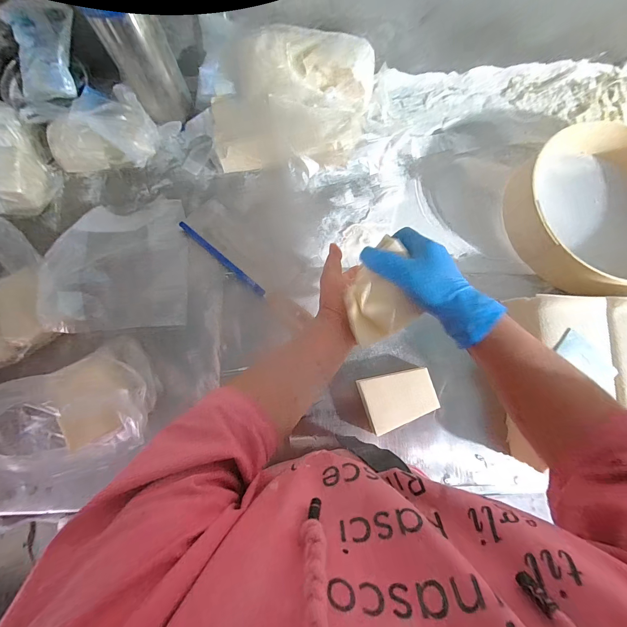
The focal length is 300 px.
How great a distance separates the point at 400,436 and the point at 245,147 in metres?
0.574

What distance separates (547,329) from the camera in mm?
446

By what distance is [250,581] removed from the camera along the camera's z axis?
15.2 centimetres

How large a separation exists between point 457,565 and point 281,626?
94mm

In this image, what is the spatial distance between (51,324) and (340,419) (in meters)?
0.471

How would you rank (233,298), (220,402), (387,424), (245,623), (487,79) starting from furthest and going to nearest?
1. (487,79)
2. (233,298)
3. (387,424)
4. (220,402)
5. (245,623)

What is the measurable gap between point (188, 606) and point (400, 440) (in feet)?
1.352

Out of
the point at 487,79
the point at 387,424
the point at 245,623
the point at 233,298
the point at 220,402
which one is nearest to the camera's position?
the point at 245,623

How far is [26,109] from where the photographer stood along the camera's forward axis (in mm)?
516

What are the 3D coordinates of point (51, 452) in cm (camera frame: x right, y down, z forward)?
(-37.8, 20.0, 43.9)

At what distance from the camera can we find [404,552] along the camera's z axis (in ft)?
0.573

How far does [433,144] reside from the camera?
23.89 inches

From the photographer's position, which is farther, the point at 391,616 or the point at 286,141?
the point at 286,141

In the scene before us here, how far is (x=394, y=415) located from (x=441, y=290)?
0.803 feet

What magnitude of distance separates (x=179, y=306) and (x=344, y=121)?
17.22 inches

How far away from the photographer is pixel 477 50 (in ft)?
1.908

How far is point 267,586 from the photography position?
0.149 m

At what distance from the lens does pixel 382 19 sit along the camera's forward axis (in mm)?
517

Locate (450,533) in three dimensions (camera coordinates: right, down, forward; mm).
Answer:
(91, 146, 202)

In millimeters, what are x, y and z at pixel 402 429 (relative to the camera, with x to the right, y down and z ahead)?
(146, 190, 500)

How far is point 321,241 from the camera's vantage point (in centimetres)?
55.8

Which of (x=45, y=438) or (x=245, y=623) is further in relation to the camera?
(x=45, y=438)

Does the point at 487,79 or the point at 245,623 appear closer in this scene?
the point at 245,623
